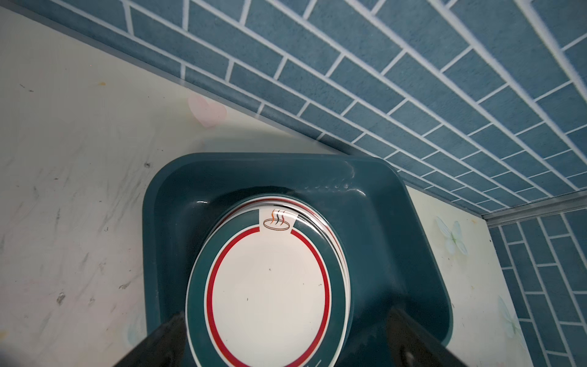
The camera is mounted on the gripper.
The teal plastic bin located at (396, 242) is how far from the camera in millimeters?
339mm

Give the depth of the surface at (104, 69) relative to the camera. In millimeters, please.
248mm

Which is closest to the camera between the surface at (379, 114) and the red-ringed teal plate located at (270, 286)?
The red-ringed teal plate located at (270, 286)

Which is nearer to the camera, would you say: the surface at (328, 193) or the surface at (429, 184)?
The surface at (328, 193)

